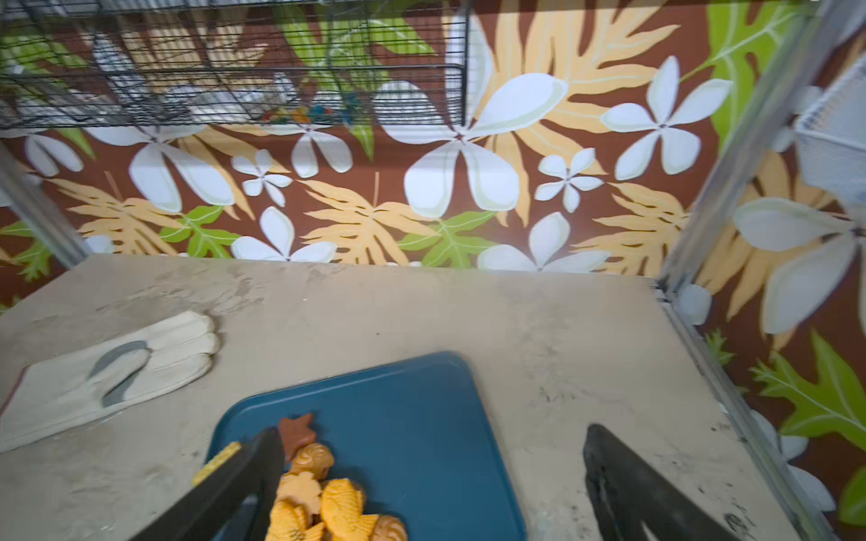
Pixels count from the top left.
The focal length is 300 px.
Question: Report fingertip-to-dark blue tray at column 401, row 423 range.
Answer: 28.6 cm

